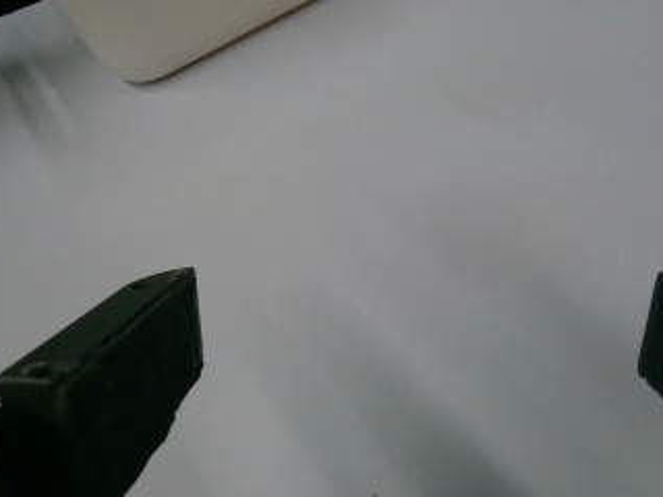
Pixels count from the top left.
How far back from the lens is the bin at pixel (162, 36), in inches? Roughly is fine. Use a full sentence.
In camera coordinates, the bin at pixel (162, 36) has a depth of 13 in.
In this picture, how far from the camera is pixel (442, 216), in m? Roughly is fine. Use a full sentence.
Relative to the camera, pixel (442, 216) sits at a depth of 0.21 m.
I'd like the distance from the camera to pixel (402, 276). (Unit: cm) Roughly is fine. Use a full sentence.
Pixel (402, 276) lies at roughly 20 cm from the camera.
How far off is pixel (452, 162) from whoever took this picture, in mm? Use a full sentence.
In this image, the depth of pixel (452, 162) is roughly 229 mm.
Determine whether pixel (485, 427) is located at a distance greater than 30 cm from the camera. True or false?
False.
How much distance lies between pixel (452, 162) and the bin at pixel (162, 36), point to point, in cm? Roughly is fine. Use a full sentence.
The Euclidean distance from pixel (452, 162) to the bin at pixel (162, 36) measures 23 cm.
